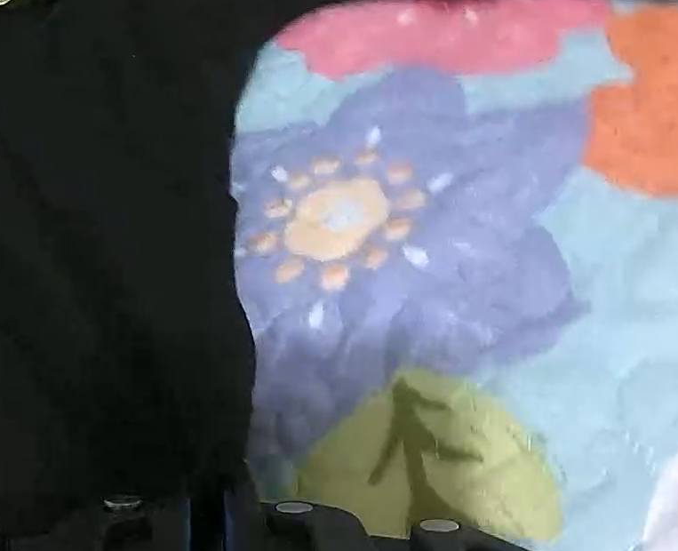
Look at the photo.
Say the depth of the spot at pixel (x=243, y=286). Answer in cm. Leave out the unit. 19.5
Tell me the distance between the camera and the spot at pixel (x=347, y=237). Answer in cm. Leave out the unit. 19.9
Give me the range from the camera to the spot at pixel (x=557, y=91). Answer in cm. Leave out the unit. 21.6
